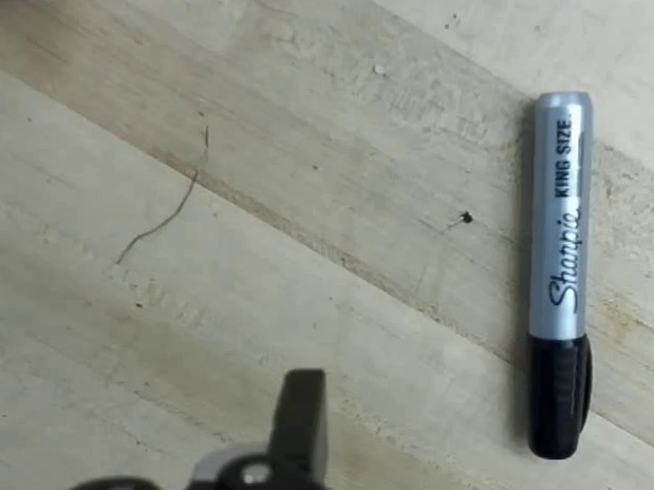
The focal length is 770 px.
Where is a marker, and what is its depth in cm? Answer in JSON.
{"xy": [563, 109], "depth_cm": 27.3}
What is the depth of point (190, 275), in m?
0.314
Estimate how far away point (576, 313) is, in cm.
28.8
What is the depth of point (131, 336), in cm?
32.2
